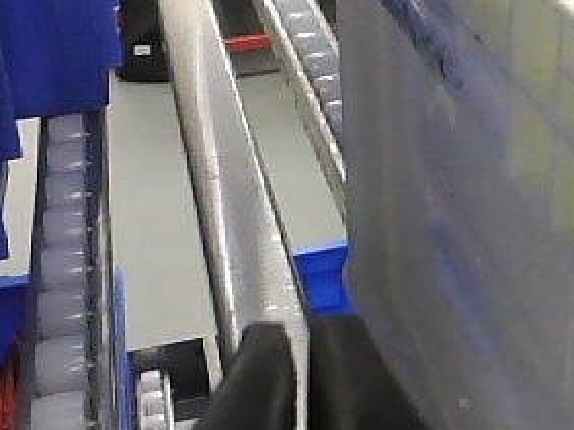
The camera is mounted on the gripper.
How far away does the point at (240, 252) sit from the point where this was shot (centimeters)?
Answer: 43.8 cm
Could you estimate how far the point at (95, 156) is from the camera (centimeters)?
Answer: 61.7 cm
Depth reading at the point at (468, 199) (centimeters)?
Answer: 28.5 cm
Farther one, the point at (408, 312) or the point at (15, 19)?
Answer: The point at (15, 19)
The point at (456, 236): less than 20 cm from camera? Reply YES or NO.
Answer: NO
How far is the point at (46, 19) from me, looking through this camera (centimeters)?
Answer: 60.5 cm
